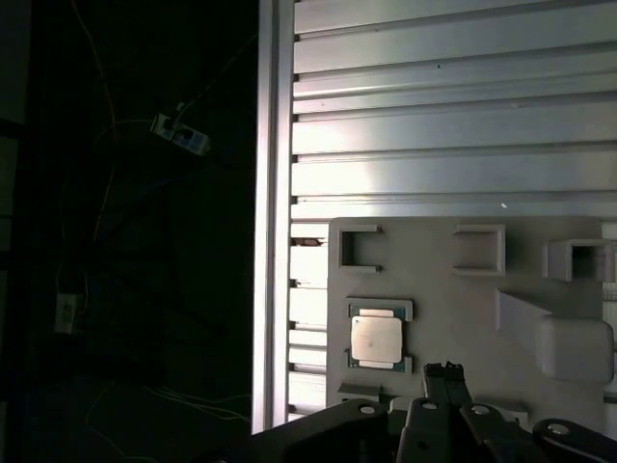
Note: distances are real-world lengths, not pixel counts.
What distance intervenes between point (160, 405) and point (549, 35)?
136.2cm

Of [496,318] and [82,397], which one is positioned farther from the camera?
[82,397]

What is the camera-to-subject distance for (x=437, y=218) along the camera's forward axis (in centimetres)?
31.9

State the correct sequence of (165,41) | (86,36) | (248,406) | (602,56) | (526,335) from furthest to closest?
(86,36) → (165,41) → (248,406) → (602,56) → (526,335)

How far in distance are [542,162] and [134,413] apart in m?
1.393

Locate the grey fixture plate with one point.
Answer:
(443, 288)

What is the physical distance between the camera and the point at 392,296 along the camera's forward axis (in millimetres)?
325

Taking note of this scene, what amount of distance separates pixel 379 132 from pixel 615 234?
200mm

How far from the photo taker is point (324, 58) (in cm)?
35.3

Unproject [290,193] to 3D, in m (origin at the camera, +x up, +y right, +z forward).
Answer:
(0.043, -0.015, 0.358)

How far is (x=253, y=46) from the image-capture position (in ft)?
3.913

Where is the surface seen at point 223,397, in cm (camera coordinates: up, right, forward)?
(-50.0, -26.3, 119.7)

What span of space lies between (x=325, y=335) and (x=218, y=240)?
91.7 cm

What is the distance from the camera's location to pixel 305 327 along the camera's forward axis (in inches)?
13.99

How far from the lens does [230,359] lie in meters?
1.192

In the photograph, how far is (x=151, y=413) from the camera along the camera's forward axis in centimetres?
125.6

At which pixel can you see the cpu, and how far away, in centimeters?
[377,340], 31.5 centimeters

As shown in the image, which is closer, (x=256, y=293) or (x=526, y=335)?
(x=526, y=335)

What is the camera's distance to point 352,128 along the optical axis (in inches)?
13.56
